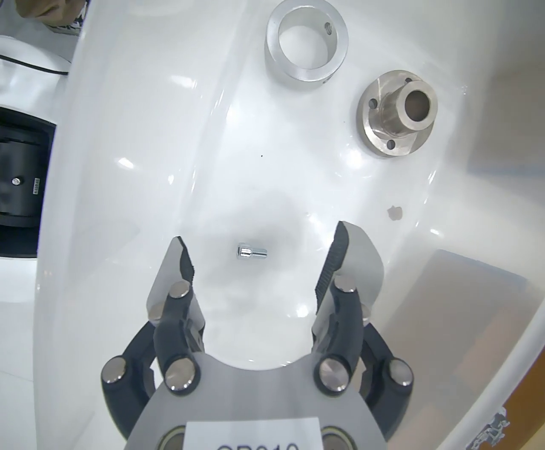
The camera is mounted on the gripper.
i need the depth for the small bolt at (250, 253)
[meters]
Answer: 0.162 m
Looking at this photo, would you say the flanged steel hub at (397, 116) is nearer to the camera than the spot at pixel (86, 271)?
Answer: Yes
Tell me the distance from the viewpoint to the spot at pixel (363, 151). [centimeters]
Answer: 15.5 cm
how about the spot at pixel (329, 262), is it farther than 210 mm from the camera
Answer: No
